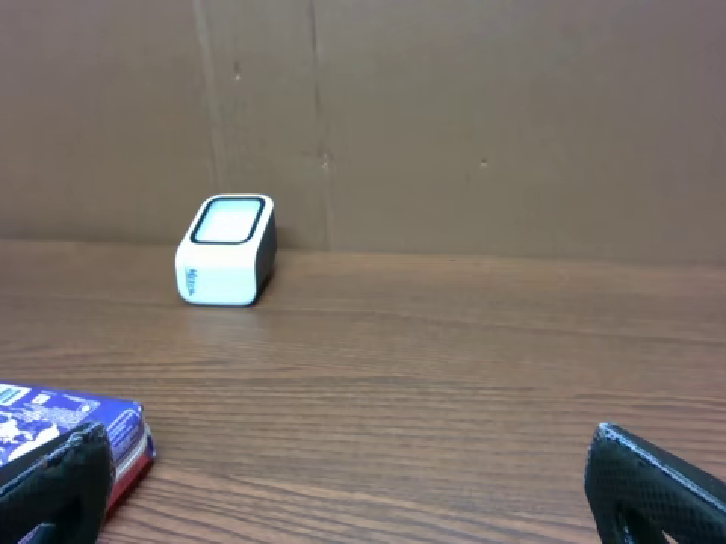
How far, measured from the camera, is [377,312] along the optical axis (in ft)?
1.675

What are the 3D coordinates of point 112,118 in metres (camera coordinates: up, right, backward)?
(0.206, -0.337, -0.645)

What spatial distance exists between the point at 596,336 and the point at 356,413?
241 mm

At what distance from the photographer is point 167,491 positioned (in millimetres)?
309

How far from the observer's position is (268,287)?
22.24 inches

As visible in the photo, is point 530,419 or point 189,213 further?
point 189,213

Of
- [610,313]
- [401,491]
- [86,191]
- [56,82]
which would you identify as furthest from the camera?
[86,191]

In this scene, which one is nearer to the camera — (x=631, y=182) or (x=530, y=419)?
(x=530, y=419)

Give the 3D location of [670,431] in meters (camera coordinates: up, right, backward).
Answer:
(-0.112, 0.215, -0.348)

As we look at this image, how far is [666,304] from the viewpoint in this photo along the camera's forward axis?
50.5cm

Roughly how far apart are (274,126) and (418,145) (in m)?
0.180

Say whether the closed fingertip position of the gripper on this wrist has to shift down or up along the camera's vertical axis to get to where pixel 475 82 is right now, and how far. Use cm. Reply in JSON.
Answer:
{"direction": "up", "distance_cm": 24.5}

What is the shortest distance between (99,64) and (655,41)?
2.126ft

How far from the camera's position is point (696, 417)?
35.8 centimetres

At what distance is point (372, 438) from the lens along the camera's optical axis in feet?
1.142

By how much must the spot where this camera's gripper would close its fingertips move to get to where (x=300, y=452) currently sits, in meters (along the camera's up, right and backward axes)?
(-0.090, -0.040, -0.243)

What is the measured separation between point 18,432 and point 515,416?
0.324 metres

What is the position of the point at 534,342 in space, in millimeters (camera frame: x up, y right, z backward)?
(-64, 156, -451)

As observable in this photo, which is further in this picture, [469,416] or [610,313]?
[610,313]

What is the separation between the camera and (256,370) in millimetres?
424

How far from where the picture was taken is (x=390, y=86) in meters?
0.565

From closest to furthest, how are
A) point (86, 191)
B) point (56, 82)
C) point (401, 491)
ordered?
point (401, 491), point (56, 82), point (86, 191)

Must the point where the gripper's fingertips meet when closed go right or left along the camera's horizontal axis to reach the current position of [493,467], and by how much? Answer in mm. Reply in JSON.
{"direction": "right", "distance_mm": 88}

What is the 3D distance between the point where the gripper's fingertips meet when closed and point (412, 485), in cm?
24.1

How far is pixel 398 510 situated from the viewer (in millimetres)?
295

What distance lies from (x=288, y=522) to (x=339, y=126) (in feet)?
1.463

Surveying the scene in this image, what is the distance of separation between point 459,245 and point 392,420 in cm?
31.8
